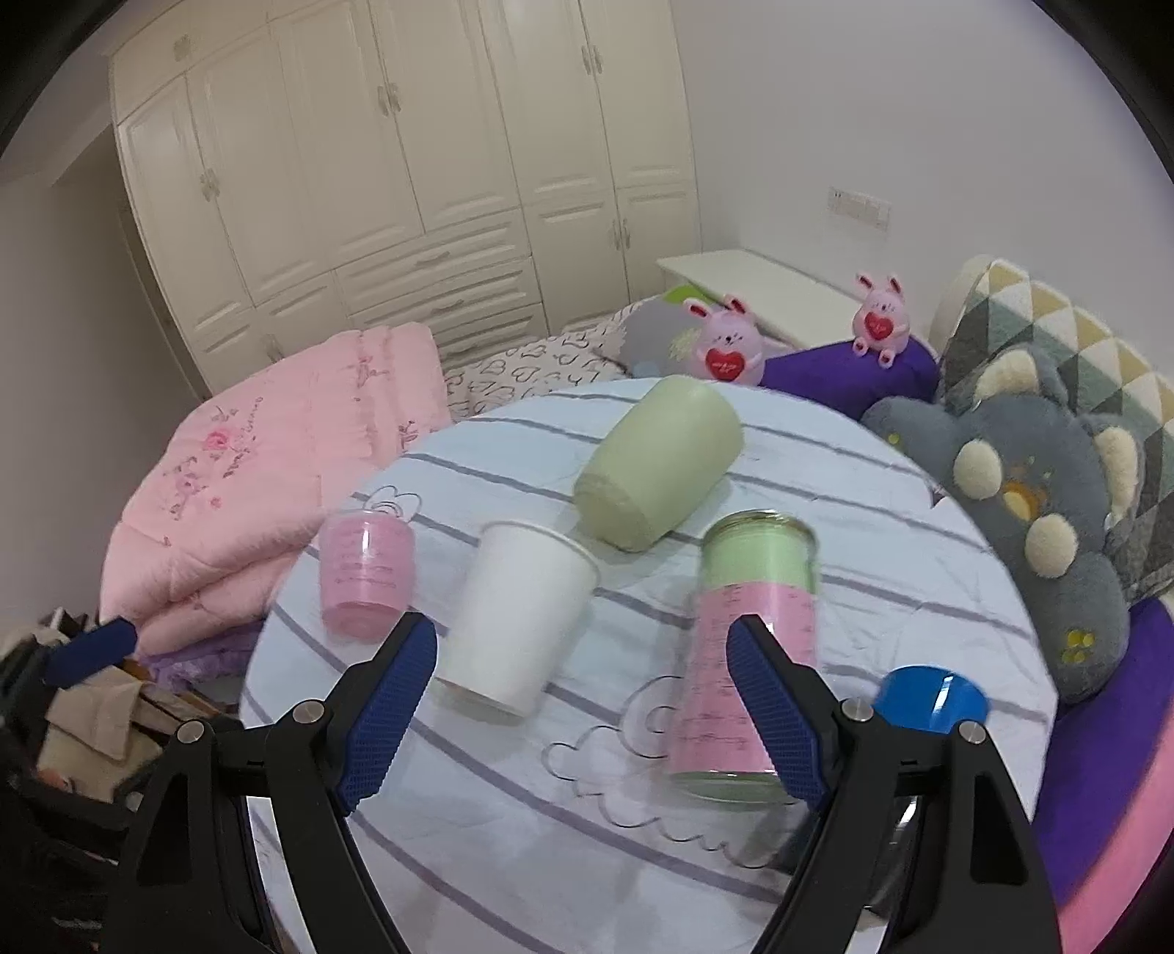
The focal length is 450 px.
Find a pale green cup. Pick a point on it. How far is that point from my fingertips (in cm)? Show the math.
Where the fingertips would meet: pixel (583, 627), depth ~ 12.9 cm
Pale green cup: pixel (674, 445), depth ~ 26.5 cm
Ahead = object depth - fingertip depth = 26.5 - 12.9 = 13.6 cm
Right of the fingertips ~ 5.6 cm
Down from the fingertips ~ -7.1 cm
Total distance = sqrt(ahead**2 + right**2 + down**2) = sqrt(13.6**2 + 5.6**2 + (-7.1)**2) = 16.3 cm
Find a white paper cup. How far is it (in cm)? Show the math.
Pixel: (532, 581)
Edges: (463, 590), (569, 639)
Apparent span = sqrt((569 - 463)**2 + (639 - 590)**2) = 117 px
Physical span ~ 5.8 cm
Depth = focal length * physical span / apparent span = 450 * 5.8 / 117 = 22.3 cm
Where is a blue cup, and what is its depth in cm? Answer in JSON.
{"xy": [919, 697], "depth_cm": 13.7}
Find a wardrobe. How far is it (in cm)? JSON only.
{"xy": [478, 170], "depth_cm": 135.4}
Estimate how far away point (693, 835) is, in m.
0.162
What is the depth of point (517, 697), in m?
0.196
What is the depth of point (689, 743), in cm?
15.4
